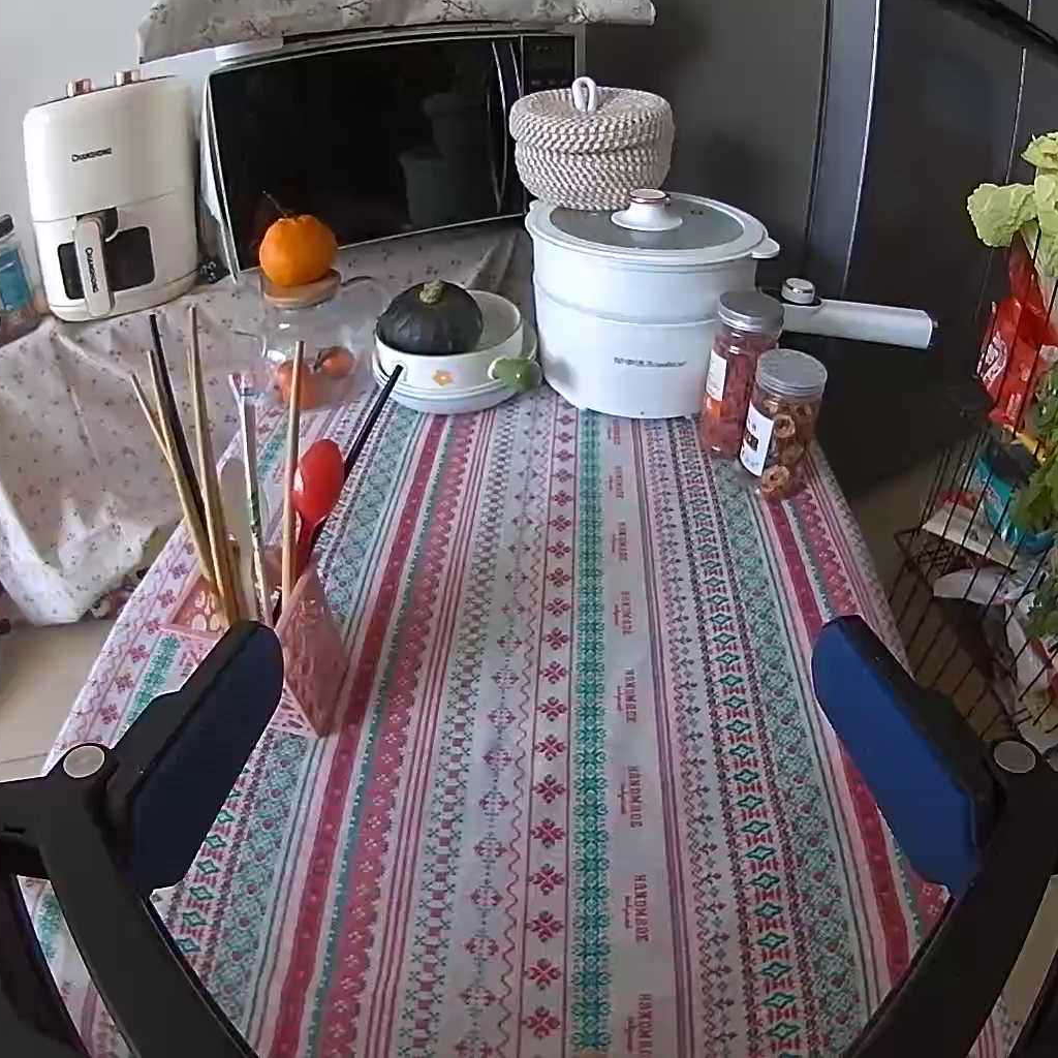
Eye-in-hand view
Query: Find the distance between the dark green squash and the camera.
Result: That's 0.595 m.
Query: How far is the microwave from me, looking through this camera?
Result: Roughly 0.648 m from the viewpoint.
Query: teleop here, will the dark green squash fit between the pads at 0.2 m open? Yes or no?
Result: Yes.
